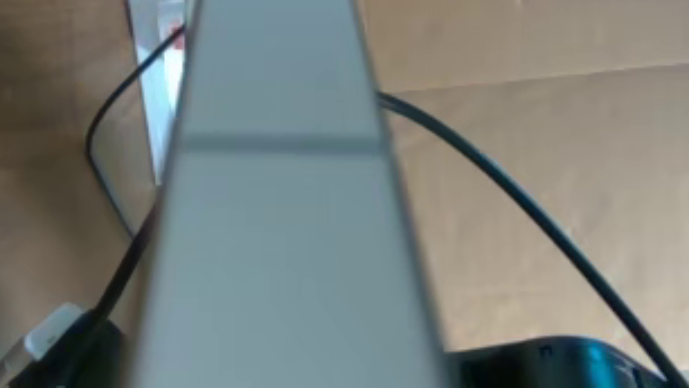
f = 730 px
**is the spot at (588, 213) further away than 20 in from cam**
Yes.

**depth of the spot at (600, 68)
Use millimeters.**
Looks like 971 mm.

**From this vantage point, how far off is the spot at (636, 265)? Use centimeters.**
Around 103.0 cm.

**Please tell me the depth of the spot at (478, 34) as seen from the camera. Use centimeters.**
It's 97.5 cm away.

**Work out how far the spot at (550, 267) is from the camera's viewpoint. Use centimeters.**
It's roughly 102.5 cm from the lens.

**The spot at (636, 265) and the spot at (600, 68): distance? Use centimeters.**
My estimate is 26.8 cm.

